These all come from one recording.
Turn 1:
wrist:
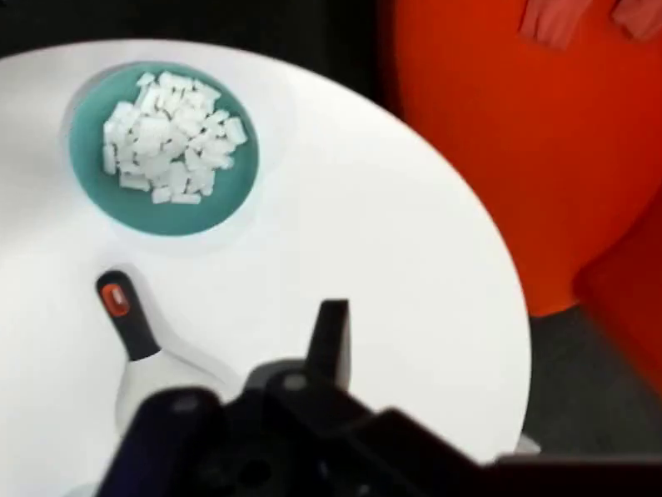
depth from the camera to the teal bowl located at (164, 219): ~678 mm.
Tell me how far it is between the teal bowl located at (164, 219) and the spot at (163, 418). ~594 mm.
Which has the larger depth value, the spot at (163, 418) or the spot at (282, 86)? The spot at (282, 86).
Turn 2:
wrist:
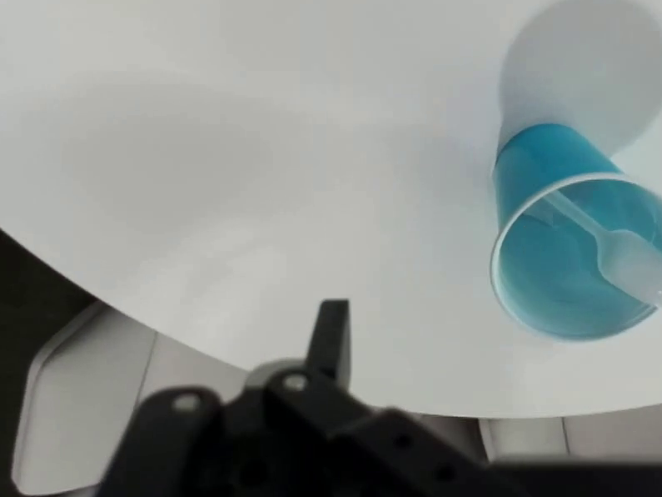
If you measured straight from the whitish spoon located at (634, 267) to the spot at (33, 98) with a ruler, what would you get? ~361 mm.
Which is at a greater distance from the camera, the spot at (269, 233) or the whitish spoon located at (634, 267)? The spot at (269, 233).
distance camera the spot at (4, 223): ~424 mm.
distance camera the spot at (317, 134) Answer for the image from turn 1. ~701 mm.
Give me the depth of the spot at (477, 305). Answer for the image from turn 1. ~809 mm.
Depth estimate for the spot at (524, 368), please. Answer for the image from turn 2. ~463 mm.
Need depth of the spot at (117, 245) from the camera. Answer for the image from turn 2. ~430 mm.
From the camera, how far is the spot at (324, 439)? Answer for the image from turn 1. ~95 mm.
